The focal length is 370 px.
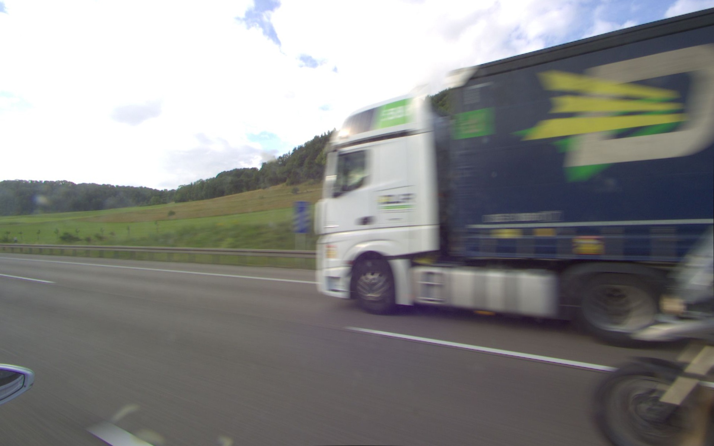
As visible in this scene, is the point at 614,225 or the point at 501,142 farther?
the point at 501,142

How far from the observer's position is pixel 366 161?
6462 mm

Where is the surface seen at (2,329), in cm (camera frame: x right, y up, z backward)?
(-561, -152, -576)

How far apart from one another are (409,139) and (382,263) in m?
2.15

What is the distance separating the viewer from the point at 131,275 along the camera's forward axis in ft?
43.1

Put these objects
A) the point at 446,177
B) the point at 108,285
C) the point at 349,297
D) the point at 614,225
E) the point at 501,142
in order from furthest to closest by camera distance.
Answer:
the point at 108,285 > the point at 349,297 > the point at 446,177 > the point at 501,142 > the point at 614,225

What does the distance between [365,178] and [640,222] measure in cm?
412

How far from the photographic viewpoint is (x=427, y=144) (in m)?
6.10

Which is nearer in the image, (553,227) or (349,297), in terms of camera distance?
(553,227)

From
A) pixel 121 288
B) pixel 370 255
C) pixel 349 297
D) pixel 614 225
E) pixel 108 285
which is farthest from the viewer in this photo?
pixel 108 285

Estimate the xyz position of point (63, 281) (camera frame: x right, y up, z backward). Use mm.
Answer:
(-9361, -1579, -11600)

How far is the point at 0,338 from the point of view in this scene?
526 centimetres

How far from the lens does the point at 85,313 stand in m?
6.90

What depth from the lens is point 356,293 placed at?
269 inches

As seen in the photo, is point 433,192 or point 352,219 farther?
point 352,219

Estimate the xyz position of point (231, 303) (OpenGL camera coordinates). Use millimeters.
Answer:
(-2677, -1514, -7752)

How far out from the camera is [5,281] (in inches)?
462

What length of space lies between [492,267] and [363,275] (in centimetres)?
227

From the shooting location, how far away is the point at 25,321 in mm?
6310

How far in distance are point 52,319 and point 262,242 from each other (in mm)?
16567

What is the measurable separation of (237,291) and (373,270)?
442 centimetres

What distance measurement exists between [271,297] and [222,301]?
1.10 m

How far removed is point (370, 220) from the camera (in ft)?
22.1
